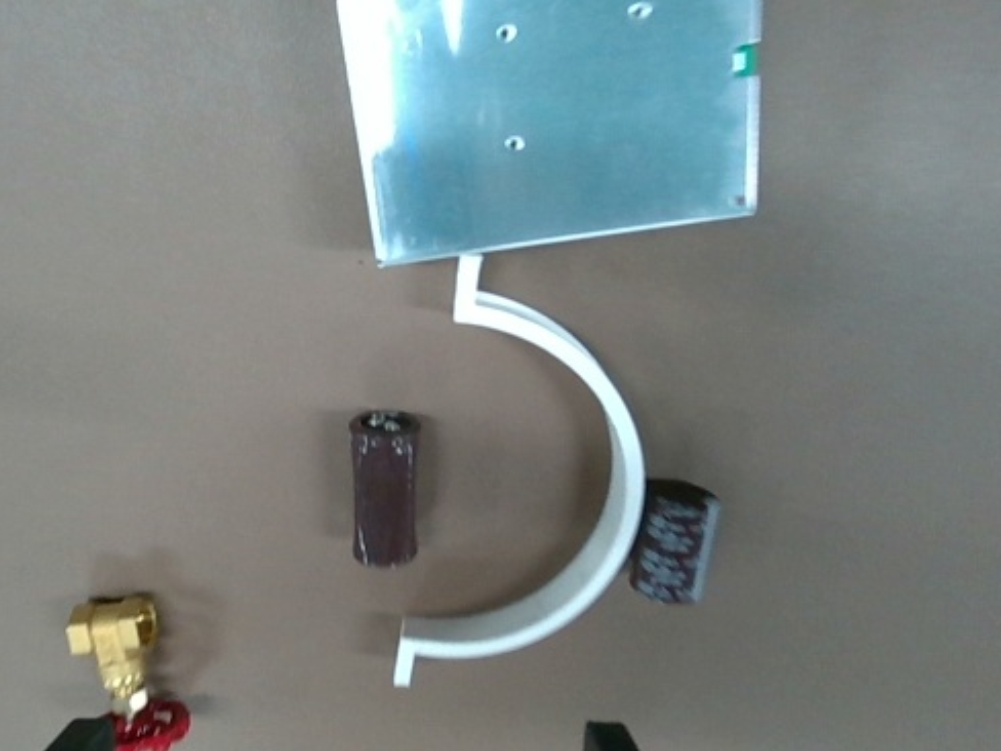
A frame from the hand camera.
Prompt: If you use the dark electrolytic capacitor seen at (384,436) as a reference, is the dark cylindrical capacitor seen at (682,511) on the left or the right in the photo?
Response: right

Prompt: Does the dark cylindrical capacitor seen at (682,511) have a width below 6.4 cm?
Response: Yep

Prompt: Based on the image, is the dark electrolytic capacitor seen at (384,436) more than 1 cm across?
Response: Yep

